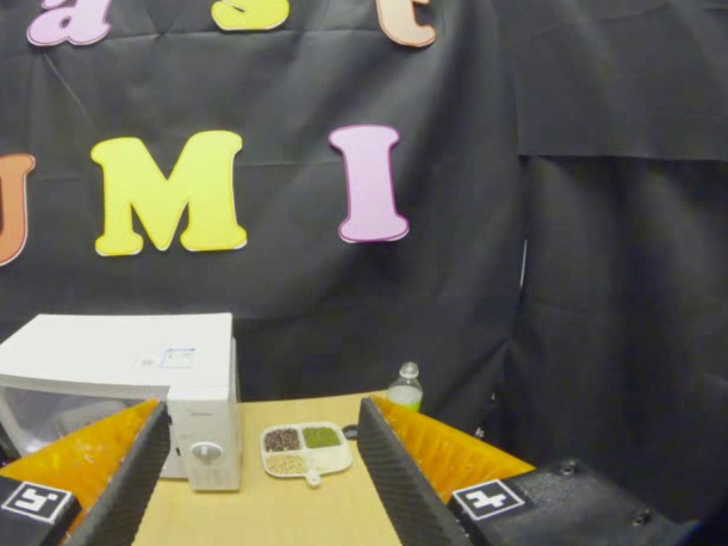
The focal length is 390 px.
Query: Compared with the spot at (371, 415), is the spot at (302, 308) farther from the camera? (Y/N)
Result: Y
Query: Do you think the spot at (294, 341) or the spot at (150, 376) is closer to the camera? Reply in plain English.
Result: Of the spot at (294, 341) and the spot at (150, 376), the shallower in depth is the spot at (150, 376).
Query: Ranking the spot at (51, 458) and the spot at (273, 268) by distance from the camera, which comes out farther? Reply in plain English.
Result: Of the pair the spot at (51, 458) and the spot at (273, 268), the one farther out is the spot at (273, 268).
